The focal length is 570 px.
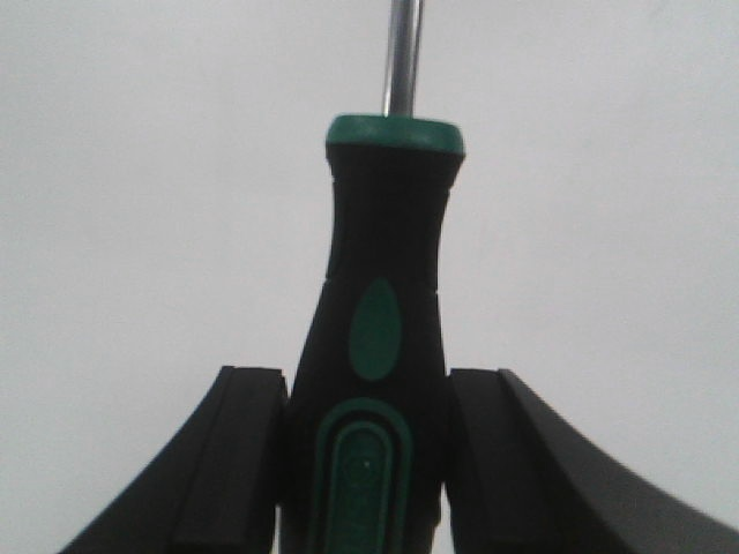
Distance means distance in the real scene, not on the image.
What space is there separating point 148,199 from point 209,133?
42 millimetres

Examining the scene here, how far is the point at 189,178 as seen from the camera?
10.43 inches

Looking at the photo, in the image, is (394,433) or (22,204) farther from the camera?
(22,204)

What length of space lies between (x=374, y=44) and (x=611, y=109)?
4.24 inches

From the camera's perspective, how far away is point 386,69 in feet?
0.80

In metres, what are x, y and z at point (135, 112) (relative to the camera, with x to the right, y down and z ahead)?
(-0.108, -0.068, 0.267)

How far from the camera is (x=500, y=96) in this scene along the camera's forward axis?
0.25 meters

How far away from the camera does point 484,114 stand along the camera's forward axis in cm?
25.5

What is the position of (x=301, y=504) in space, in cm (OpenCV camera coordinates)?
(-1.1, 4.1, 9.6)

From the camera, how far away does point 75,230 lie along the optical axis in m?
0.27

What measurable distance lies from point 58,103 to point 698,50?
0.941 feet

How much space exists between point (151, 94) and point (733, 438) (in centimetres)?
30.6

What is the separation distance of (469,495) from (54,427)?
0.26 metres

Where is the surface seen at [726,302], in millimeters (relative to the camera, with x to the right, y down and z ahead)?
(157, 20, 252)

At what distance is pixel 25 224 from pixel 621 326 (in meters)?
0.28

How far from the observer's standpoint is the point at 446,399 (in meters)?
0.10

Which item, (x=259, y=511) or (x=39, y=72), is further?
(x=39, y=72)

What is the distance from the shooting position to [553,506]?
0.244 ft

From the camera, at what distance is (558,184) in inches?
10.03

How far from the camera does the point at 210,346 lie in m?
0.27
